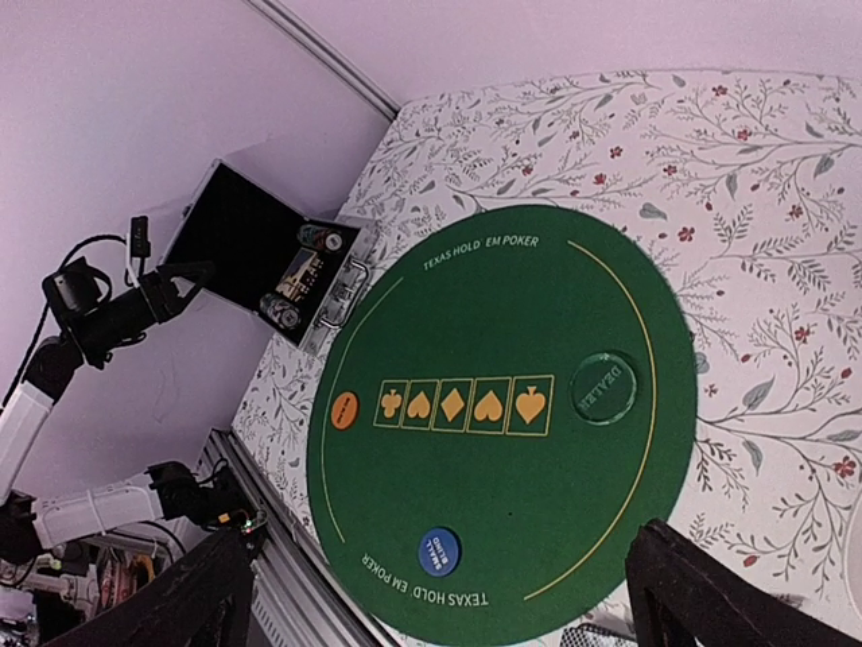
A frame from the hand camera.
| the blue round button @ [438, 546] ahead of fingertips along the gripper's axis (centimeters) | 21.1 |
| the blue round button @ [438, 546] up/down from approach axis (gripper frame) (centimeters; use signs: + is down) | 27.8 |
